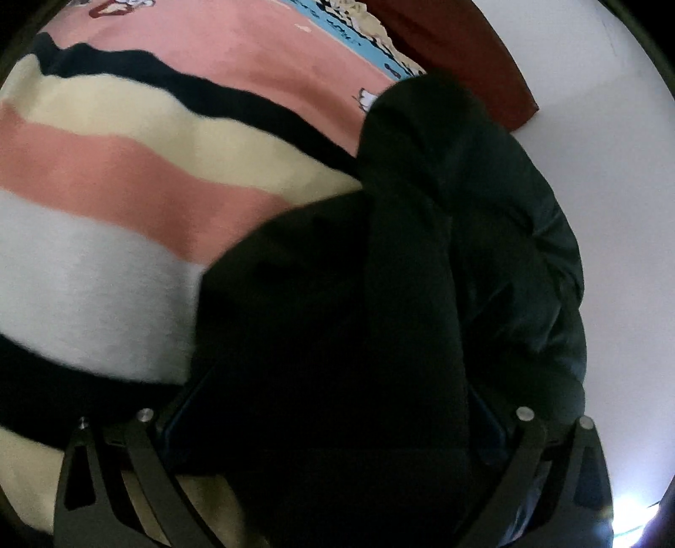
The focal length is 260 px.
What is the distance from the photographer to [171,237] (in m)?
0.08

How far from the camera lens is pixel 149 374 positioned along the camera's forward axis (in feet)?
0.21

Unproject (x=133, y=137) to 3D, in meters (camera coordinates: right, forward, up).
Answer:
(-0.086, 0.072, 0.063)

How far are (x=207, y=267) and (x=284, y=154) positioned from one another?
79mm

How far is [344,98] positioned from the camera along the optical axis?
24.5 centimetres

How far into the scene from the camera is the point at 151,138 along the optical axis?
79 millimetres

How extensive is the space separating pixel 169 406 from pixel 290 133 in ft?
0.50

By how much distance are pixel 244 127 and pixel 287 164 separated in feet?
0.11

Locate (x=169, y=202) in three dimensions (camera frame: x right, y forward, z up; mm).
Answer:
(-64, 83, 32)

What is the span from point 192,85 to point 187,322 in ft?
0.43

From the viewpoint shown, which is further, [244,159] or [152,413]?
[244,159]

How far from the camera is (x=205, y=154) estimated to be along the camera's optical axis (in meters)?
0.10

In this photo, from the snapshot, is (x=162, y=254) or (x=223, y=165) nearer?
(x=162, y=254)

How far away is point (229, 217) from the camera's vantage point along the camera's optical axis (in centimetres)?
10.0

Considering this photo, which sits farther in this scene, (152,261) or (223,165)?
(223,165)

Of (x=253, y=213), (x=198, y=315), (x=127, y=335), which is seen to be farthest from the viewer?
(x=253, y=213)

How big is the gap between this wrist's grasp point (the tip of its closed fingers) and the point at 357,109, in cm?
27.3

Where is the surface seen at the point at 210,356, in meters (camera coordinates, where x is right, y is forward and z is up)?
(-0.042, 0.079, -0.025)

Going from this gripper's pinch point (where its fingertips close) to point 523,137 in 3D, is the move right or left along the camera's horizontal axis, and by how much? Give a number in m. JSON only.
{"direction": "right", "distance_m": 1.158}

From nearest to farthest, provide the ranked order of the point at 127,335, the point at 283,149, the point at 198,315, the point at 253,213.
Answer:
the point at 127,335 → the point at 198,315 → the point at 253,213 → the point at 283,149

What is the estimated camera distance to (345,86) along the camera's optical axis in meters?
0.27

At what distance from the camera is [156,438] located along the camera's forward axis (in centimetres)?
5.5

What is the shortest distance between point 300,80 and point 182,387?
244mm

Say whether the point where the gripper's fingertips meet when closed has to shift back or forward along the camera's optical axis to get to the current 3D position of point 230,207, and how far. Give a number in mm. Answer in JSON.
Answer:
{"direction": "back", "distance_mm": 29}

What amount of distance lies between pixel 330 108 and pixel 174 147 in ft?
0.54

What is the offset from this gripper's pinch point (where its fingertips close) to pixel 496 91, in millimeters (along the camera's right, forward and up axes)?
(878, 764, 1071)

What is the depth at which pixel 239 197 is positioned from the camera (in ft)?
0.35
